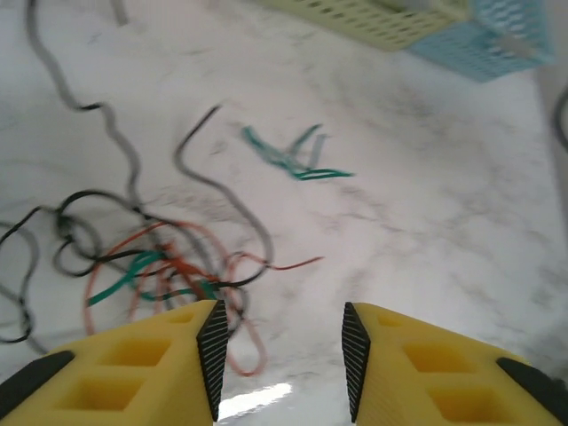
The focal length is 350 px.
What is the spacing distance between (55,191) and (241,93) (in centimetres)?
14.5

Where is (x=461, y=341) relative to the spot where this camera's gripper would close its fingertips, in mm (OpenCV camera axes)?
(35, -3, -25)

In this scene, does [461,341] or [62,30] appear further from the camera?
[62,30]

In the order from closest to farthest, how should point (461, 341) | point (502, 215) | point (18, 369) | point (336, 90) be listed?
point (461, 341) < point (18, 369) < point (336, 90) < point (502, 215)

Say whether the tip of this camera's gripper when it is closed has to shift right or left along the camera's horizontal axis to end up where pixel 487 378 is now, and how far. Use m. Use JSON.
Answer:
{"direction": "right", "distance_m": 0.034}

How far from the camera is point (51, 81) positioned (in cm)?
19.4

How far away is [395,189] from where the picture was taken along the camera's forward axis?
35.0 centimetres

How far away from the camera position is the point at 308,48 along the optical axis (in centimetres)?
31.4

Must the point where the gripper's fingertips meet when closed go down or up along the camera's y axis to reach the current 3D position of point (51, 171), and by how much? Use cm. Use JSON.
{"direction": "up", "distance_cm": 5.2}

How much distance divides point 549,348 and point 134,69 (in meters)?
0.614

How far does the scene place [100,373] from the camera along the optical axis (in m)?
0.059

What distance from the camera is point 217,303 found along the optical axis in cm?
8.7

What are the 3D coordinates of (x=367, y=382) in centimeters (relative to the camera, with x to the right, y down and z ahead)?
(1.8, 3.5, 7.1)

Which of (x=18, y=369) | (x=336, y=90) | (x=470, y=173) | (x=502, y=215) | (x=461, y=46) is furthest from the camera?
(x=502, y=215)

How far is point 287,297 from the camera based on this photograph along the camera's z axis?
25.8cm

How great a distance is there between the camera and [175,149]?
8.99 inches

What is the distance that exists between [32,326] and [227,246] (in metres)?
0.115

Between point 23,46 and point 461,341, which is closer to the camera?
point 461,341

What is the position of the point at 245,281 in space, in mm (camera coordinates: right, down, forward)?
(-26, 48, 241)

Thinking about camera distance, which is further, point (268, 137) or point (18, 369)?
point (268, 137)

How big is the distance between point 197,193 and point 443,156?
1.021ft

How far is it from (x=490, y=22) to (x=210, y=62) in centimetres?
28.7

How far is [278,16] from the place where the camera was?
29.9cm

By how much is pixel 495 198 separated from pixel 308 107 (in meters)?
0.323

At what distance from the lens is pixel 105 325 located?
19.0 centimetres

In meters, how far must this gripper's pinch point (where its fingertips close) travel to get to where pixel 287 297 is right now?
0.167

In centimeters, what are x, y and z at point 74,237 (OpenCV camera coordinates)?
(-11.4, 1.4, 18.8)
